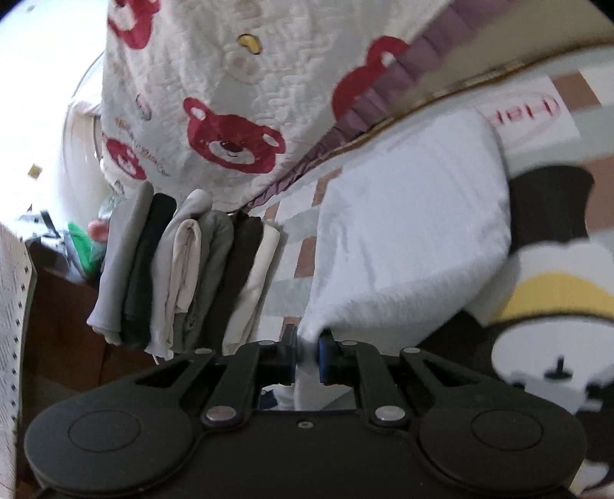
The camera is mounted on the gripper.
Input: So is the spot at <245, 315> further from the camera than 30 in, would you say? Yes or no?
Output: no
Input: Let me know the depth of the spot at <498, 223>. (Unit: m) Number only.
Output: 0.195
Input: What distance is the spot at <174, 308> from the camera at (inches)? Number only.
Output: 16.7
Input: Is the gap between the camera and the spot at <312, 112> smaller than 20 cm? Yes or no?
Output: no
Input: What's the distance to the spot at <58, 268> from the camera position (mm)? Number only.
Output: 745
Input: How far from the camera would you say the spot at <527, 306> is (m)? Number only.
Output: 0.174
